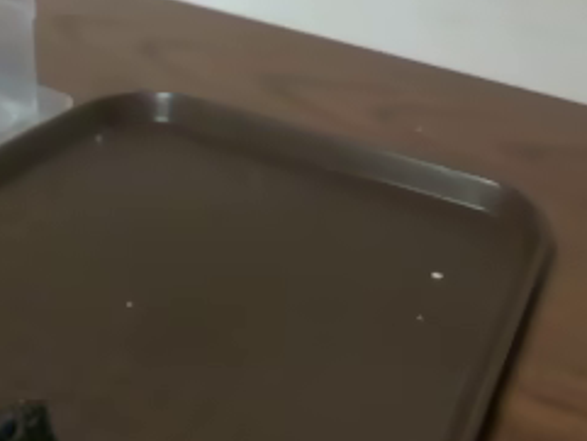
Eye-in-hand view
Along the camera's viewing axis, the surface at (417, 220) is 0.439 m out.
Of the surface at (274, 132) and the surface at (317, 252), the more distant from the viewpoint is the surface at (274, 132).
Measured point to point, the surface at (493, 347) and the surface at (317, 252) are 0.107 m apart.
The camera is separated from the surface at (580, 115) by 0.564 m.
